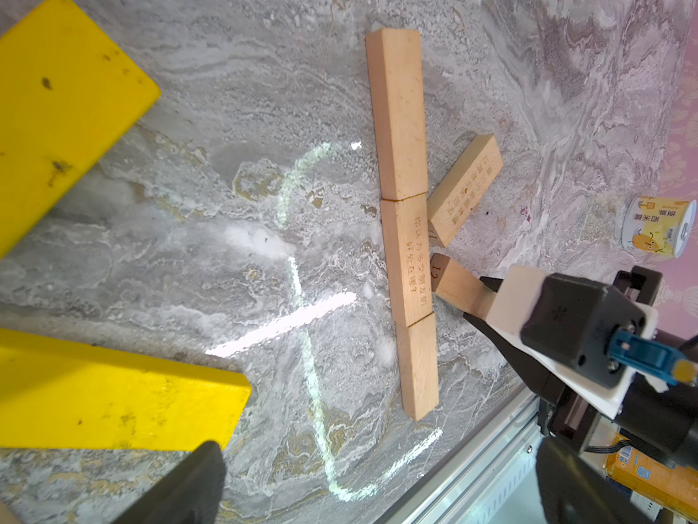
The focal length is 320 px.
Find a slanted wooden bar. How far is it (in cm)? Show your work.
Pixel: (464, 189)
Endpoints: (429, 235), (495, 139)
Size in pixels = √((495 − 429)² + (235 − 139)²) = 116 px
Actual size ≈ 7.8 cm
Depth = focal length × actual size ÷ size in pixels = 320 × 7.8 ÷ 116 = 21.5 cm
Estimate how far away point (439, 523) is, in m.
0.321
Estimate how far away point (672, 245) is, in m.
0.432
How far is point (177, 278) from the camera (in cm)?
13.2
